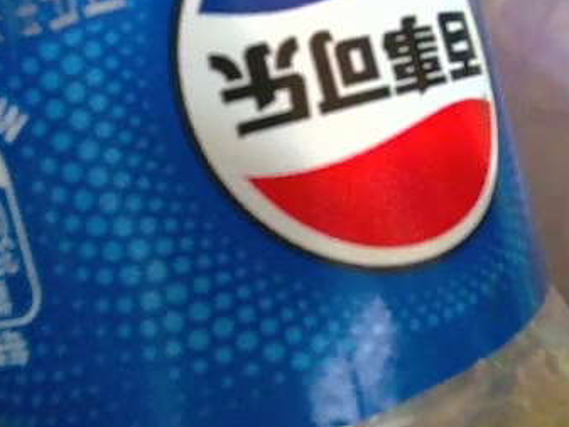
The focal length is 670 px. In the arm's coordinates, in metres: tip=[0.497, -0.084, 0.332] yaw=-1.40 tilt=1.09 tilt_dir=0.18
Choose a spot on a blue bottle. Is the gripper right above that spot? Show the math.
Blue bottle: pixel (184, 159)
Going straight down, the gripper lands at: (314, 387)
Error right in the picture ≈ -0.009 m
Error up in the picture ≈ 0.002 m
Picture right, in the arm's axes = (cos(yaw), sin(yaw)) = (cos(-1.40), sin(-1.40)) = (0.170, -0.985)
Picture up, in the arm's axes = (-sin(yaw), cos(yaw)) = (0.985, 0.170)
Move = error right · picture right + error up · picture up = -0.009 · (0.170, -0.985) + 0.002 · (0.985, 0.170) = (0.000, 0.009) m
Target = tip + move = (0.497, -0.084) + (0.000, 0.009) = (0.497, -0.075) m
Distance to move = √(0.000² + 0.009²) = 0.009 m
Lined up (within 0.02 m)? 0.009 < 0.02, so yes
